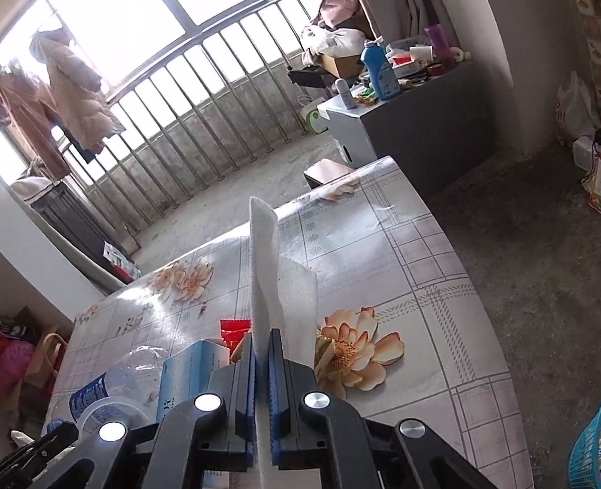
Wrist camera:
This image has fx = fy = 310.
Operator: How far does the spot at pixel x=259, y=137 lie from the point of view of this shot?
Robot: Close to 7.4 ft.
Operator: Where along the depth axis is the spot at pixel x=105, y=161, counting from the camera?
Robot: It's roughly 6.8 ft from the lens.
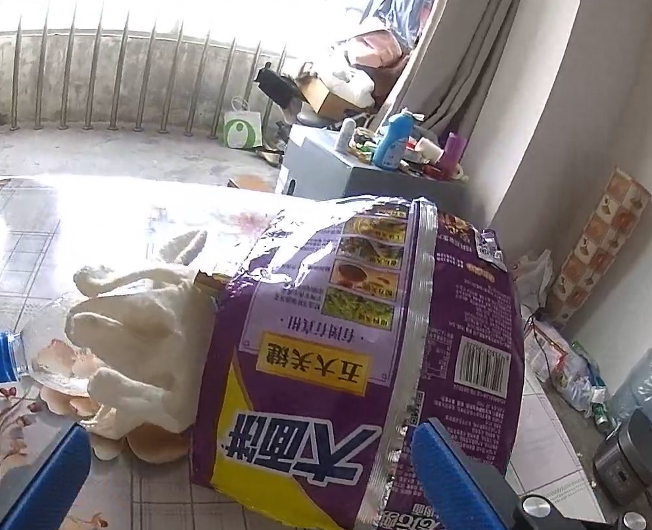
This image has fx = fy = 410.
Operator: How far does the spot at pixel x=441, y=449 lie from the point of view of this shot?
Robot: Close to 0.3 ft.
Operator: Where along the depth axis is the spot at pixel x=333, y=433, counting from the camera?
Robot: It's roughly 0.6 ft from the lens.
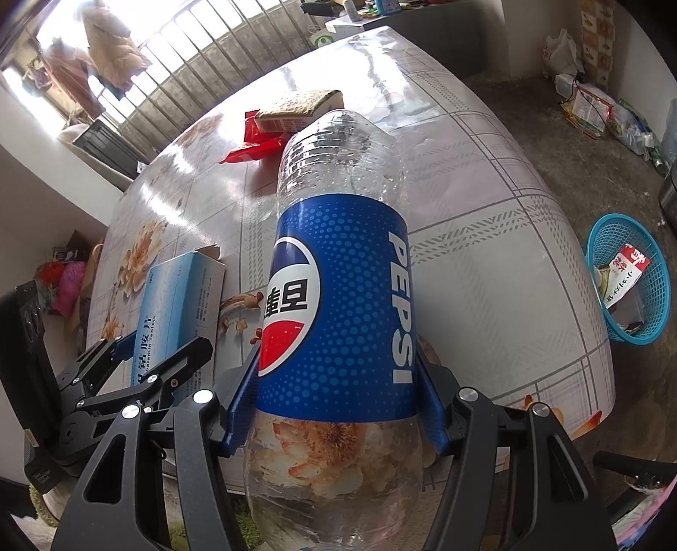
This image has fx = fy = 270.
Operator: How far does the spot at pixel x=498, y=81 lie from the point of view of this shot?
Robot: Close to 2.6 ft.
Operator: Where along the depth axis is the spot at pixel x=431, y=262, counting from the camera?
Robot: It's roughly 0.5 ft from the lens.
